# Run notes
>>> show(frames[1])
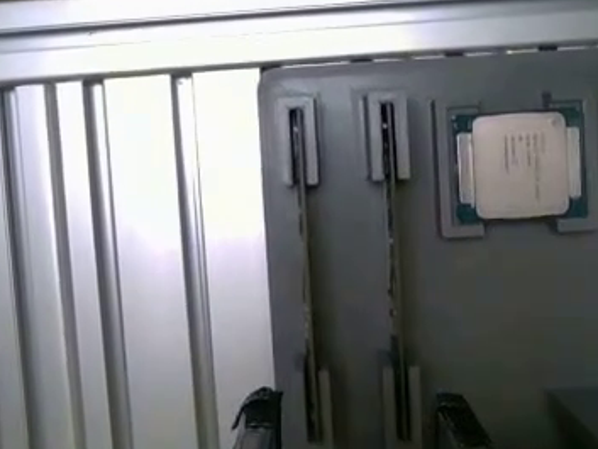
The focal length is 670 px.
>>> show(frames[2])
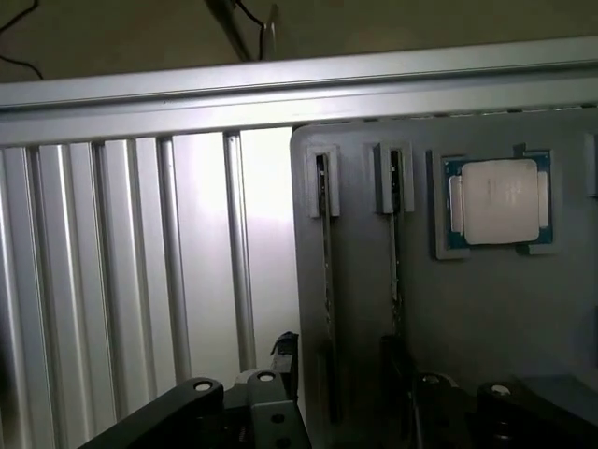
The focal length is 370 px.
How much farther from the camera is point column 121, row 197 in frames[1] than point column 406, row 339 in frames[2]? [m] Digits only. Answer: 0.095
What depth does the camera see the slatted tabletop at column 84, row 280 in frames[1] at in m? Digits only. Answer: 0.299
